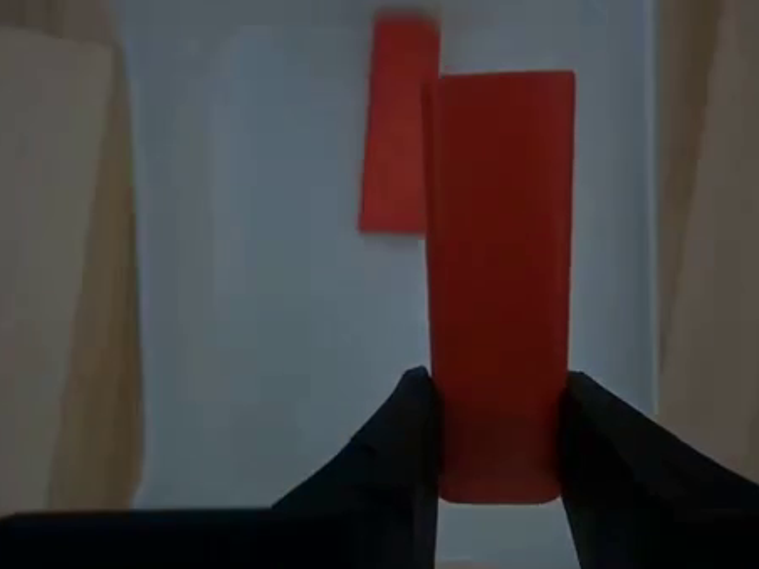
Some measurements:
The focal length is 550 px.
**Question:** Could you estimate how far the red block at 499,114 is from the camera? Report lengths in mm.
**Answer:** 83 millimetres from the camera.

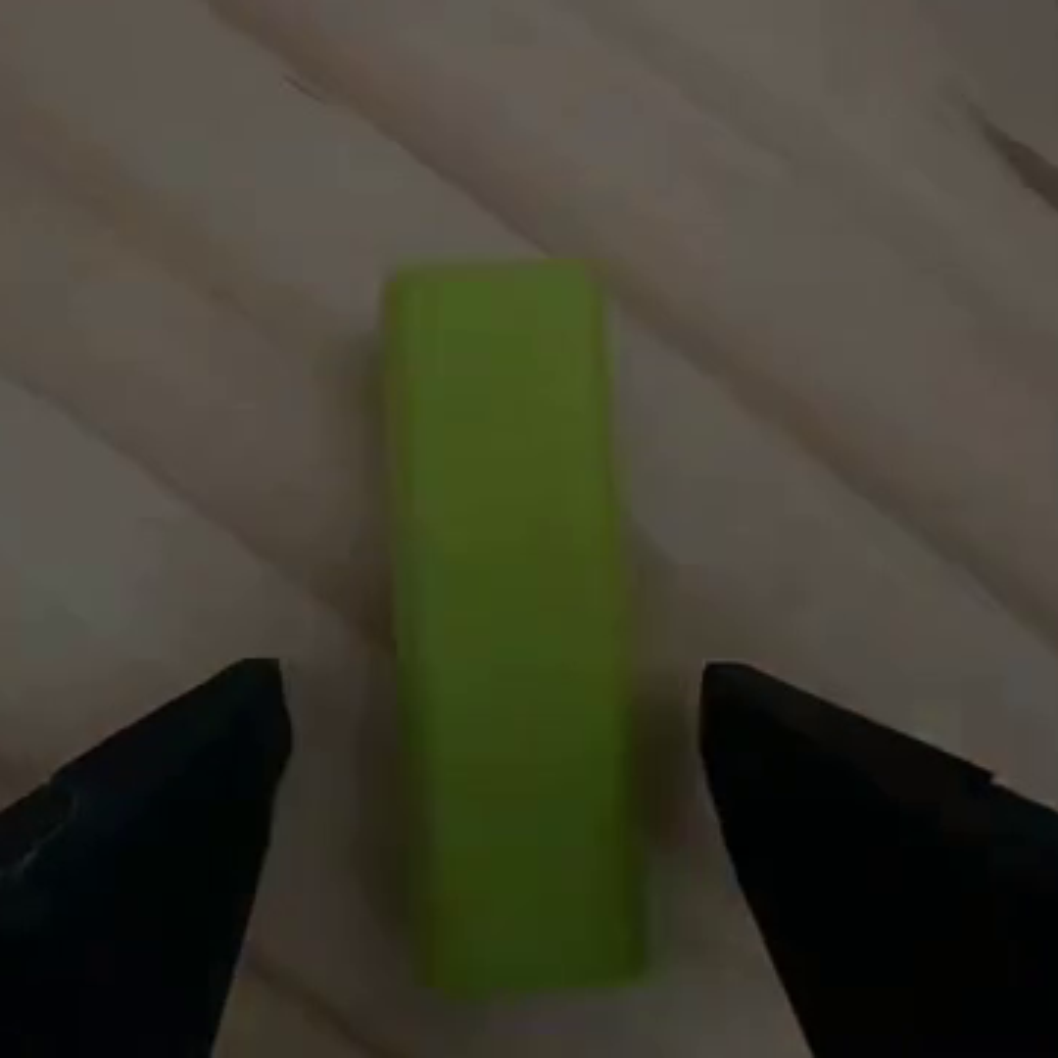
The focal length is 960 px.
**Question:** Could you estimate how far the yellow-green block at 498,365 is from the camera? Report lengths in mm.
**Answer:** 99 millimetres from the camera.

